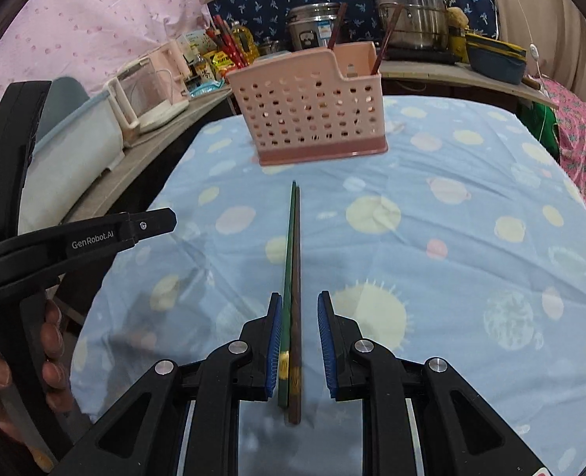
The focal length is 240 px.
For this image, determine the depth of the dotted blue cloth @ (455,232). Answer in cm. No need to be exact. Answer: The camera is 19 cm from the dotted blue cloth @ (455,232).
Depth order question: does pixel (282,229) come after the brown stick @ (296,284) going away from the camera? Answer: yes
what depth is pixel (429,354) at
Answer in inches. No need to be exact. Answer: Roughly 5 in from the viewpoint.
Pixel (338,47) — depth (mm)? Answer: Maybe 241 mm.
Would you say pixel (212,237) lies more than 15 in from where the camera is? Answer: no
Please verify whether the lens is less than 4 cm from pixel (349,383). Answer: no
